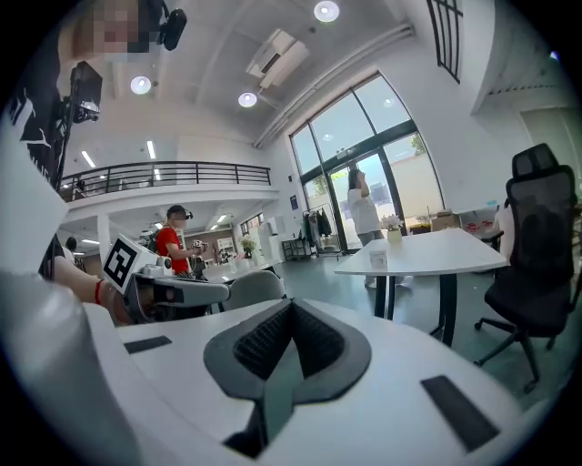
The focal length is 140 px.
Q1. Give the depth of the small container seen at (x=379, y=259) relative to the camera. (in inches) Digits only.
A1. 20.3

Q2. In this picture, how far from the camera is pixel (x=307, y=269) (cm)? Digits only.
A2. 339.0

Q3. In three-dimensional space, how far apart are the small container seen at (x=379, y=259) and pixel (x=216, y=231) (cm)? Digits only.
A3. 617.7

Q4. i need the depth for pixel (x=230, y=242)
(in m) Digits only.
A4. 5.574

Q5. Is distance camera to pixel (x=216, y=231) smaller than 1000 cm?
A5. Yes

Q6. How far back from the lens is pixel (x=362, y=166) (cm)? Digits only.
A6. 310.9

